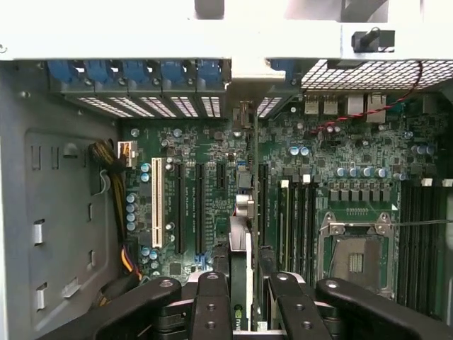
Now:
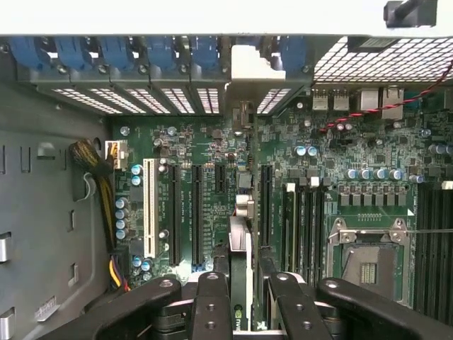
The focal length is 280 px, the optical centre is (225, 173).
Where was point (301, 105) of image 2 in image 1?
[294, 110]
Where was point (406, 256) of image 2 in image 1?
[391, 247]
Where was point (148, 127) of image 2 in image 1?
[156, 129]
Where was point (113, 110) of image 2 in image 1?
[125, 114]
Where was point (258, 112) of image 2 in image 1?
[257, 113]
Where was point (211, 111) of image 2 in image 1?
[213, 115]
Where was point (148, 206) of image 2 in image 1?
[156, 200]
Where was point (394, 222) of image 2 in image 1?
[379, 216]
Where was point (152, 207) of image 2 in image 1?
[159, 201]
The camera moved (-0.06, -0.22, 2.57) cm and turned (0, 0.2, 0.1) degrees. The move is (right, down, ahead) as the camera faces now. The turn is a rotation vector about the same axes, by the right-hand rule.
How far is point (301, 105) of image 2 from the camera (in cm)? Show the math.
Same point in image 1: (294, 110)
Lens distortion: small
Corrected for the turn = (294, 110) rotated by (0, -0.2, -0.1) degrees = (293, 110)
Disparity in x = 293 - 301 = -8 px, too small to triangulate
Depth: about 23.7 cm
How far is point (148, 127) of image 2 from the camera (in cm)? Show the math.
Same point in image 1: (156, 129)
Lens distortion: small
Corrected for the turn = (156, 129) rotated by (0, -0.2, -0.1) degrees = (155, 129)
Disparity in x = 155 - 148 = 7 px, too small to triangulate
Depth: about 24.8 cm
